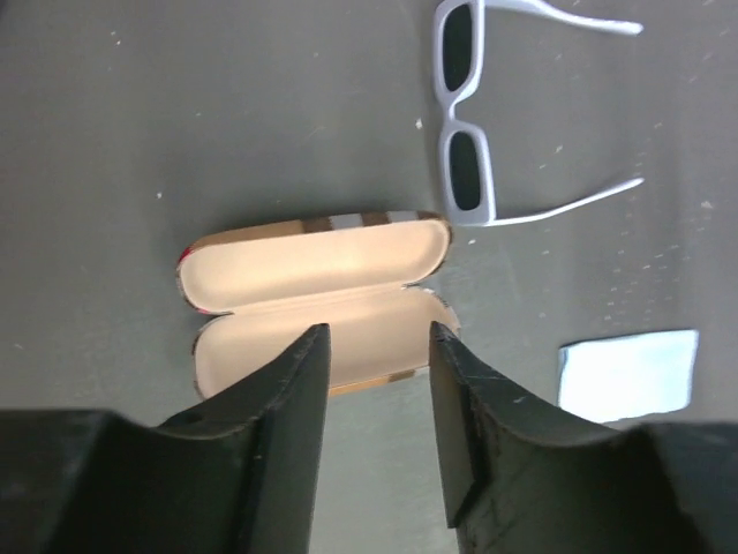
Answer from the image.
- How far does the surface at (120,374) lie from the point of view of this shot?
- Maybe 26.3 cm.
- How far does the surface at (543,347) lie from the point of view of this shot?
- Maybe 35.1 cm.
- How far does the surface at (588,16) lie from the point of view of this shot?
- Maybe 33.4 cm.
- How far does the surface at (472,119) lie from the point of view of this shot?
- Maybe 31.4 cm.
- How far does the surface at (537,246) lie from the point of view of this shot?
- Maybe 34.0 cm.
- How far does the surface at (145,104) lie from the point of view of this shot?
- Maybe 25.3 cm.
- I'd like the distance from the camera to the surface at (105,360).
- Its depth is about 26.0 cm.
